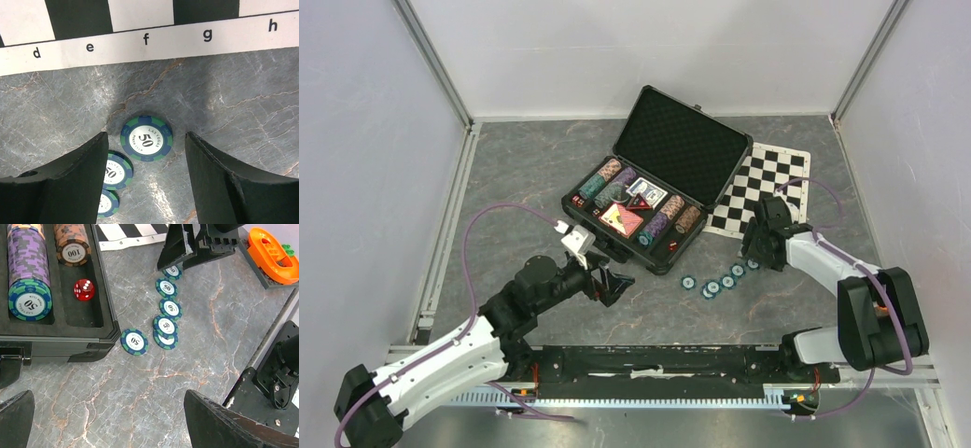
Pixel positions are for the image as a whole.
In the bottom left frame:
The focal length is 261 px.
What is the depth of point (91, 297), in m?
0.301
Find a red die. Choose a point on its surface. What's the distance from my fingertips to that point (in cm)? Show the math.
Where the fingertips would meet: at (109, 397), depth: about 14.9 cm
Red die: at (84, 289), depth: about 28.6 cm
Ahead = object depth - fingertip depth = 28.6 - 14.9 = 13.7 cm
Right of the fingertips: about -2.9 cm
Down from the fingertips: about -10.1 cm
Distance = sqrt(ahead^2 + right^2 + down^2) = sqrt(13.7^2 + (-2.9)^2 + (-10.1)^2) = 17.3 cm
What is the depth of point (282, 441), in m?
0.077
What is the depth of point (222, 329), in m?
0.430
